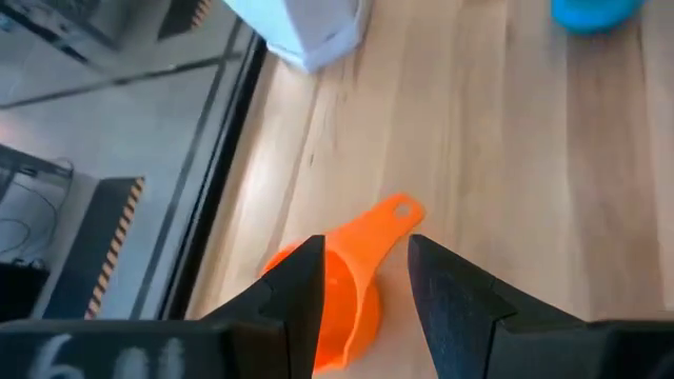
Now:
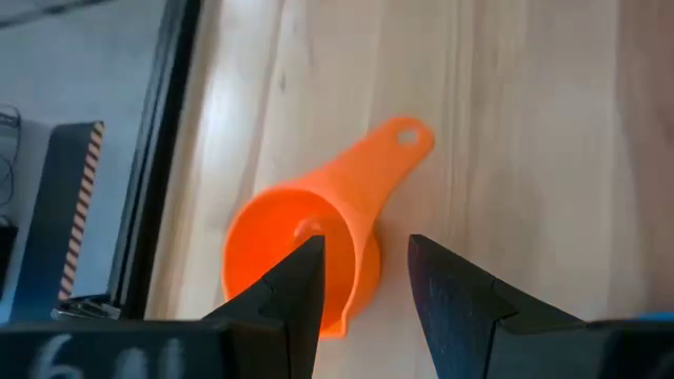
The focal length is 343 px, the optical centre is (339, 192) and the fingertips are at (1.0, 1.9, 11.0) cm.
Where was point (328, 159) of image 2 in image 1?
[342, 224]
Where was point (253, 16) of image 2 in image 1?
[292, 108]
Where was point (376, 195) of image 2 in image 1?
[377, 251]
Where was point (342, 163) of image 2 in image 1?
[352, 229]
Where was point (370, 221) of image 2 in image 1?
[371, 271]
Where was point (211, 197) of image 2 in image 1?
[243, 253]
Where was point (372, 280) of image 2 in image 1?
[372, 327]
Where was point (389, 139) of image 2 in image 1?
[389, 210]
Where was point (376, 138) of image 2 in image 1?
[379, 209]
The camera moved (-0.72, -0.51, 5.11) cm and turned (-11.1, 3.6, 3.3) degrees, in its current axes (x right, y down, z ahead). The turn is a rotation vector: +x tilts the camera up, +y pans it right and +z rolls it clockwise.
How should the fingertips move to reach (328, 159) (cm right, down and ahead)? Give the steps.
Same point in image 1: (342, 224)
Lens distortion: small
Without the rotation = (342, 224) rotated by (11.1, -3.6, -3.3) degrees = (320, 158)
Disparity in x = 320 - 328 = -8 px, too small to triangulate
Estimated depth ~ 24.0 cm
Right of the camera = (x - centre x) * depth / focal length = (328 - 339) * 24.0 / 343 = -0.8 cm
Down from the camera = (y - centre y) * depth / focal length = (159 - 192) * 24.0 / 343 = -2.3 cm
From the fingertips = (right, down, depth) - fingertips = (-0.8, -2.3, 24.0) - (1.0, 1.9, 11.0) = (-1.8, -4.2, 13.0) cm
Would the fingertips close on that exact spot? no
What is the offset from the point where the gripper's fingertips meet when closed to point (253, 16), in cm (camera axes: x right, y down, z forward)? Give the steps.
Same point in image 1: (292, 108)
Lens distortion: small, but the shift is too small to rely on once the turn is undone
Estimated depth ~ 29.1 cm
Right of the camera ~ -7.4 cm
Down from the camera ~ -15.1 cm
From the fingertips = (right, down, depth) - fingertips = (-7.4, -15.1, 29.1) - (1.0, 1.9, 11.0) = (-8.4, -17.0, 18.1) cm
Would the fingertips close on that exact spot? no
